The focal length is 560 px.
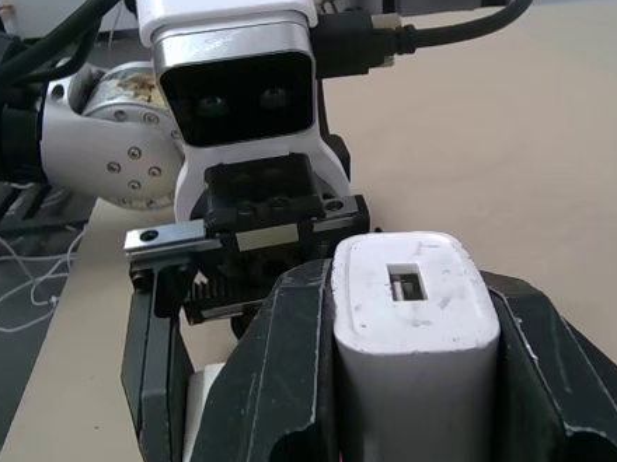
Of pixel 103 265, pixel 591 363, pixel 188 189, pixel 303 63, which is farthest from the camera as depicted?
pixel 103 265

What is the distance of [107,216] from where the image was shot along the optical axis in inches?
12.99

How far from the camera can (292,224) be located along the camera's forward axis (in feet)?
0.580

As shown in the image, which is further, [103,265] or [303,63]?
[103,265]

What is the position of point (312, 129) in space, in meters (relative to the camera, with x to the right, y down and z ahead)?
(0.002, -0.035, 0.190)

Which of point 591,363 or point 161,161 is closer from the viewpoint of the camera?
point 591,363

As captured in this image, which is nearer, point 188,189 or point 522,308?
point 522,308

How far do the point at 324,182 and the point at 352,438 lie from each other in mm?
150

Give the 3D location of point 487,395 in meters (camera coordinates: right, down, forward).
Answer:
(0.023, 0.021, 0.070)

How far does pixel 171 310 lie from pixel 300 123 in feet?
0.237

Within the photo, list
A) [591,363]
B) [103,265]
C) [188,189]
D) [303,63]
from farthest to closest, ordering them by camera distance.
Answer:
[103,265] > [188,189] > [303,63] > [591,363]

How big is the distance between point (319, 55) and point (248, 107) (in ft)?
0.086

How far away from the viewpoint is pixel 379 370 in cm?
6.8

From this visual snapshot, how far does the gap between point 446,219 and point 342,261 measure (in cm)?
21.3

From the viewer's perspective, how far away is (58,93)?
0.841 feet

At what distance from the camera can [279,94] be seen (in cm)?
16.7

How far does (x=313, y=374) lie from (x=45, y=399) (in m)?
0.183

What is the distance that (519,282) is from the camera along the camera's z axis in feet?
0.266

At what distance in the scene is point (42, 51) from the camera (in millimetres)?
163

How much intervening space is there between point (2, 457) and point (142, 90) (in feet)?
0.519

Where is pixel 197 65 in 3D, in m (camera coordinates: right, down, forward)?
(-0.029, -0.044, 0.147)

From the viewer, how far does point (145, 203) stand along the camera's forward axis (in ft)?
0.928

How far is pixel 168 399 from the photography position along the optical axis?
144mm
